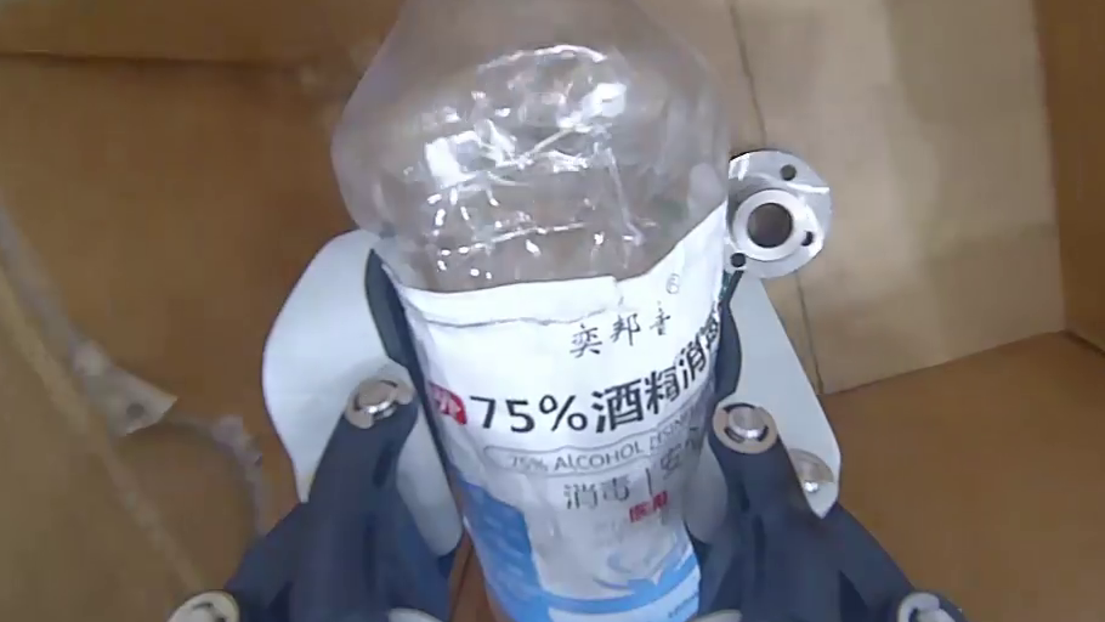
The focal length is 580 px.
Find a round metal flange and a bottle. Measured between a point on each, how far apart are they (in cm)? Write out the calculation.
Round metal flange: pixel (778, 199), depth ≈ 23.8 cm
Bottle: pixel (530, 151), depth ≈ 7.7 cm
Gap across the image ≈ 9.3 cm
Depth gap = 23.8 - 7.7 = 16.1 cm
Straight-line distance = √(gap across the image² + depth gap²) = √(9.3² + 16.1²) = 18.6 cm
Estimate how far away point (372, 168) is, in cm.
8.3
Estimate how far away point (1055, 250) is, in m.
0.248
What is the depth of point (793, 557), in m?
0.073
